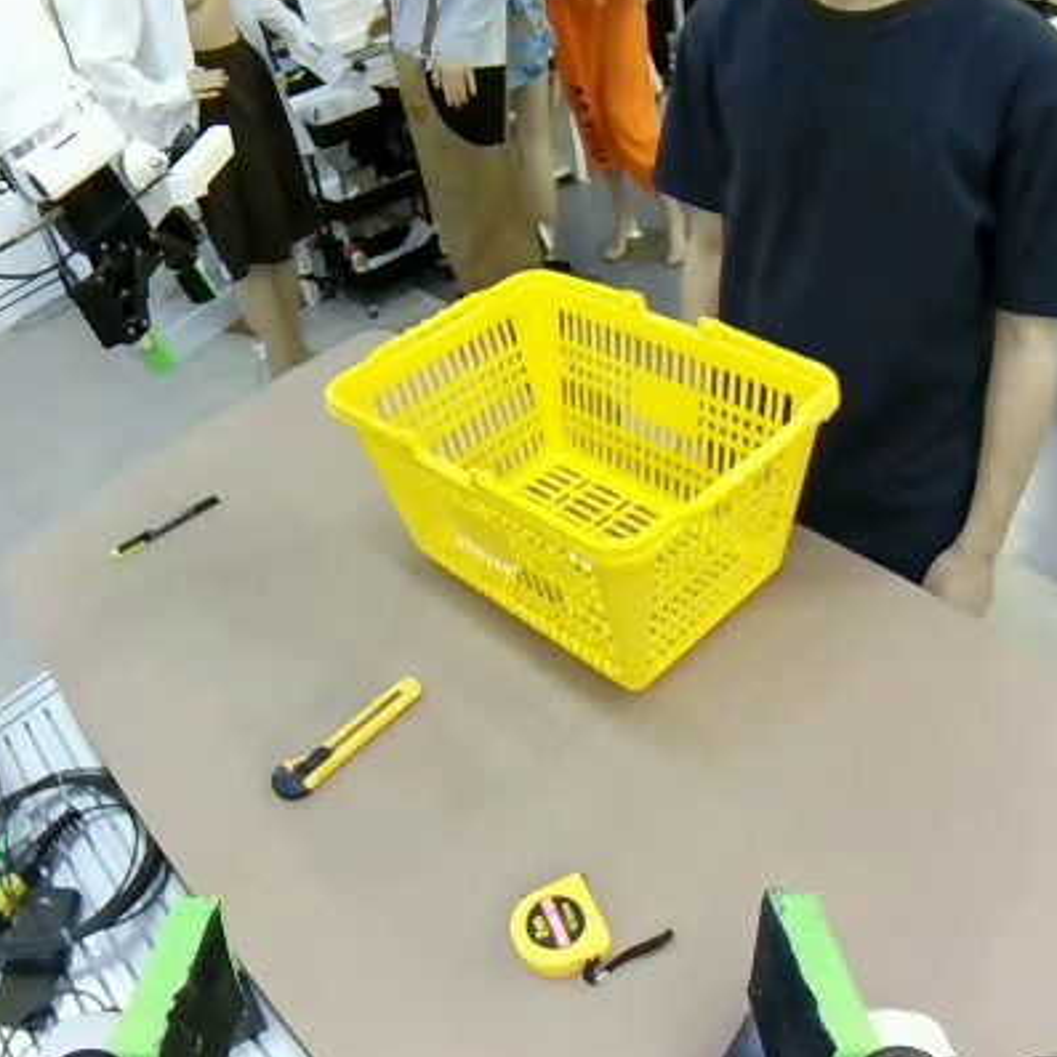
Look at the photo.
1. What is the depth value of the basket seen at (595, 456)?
Its depth is about 92.9 centimeters.
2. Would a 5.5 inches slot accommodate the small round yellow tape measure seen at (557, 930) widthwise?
yes
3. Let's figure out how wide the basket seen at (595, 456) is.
It's about 36.9 centimeters across.
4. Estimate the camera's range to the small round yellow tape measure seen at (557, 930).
Roughly 60.0 centimeters.
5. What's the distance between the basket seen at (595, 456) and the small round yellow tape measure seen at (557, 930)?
About 49.2 centimeters, straight-line.
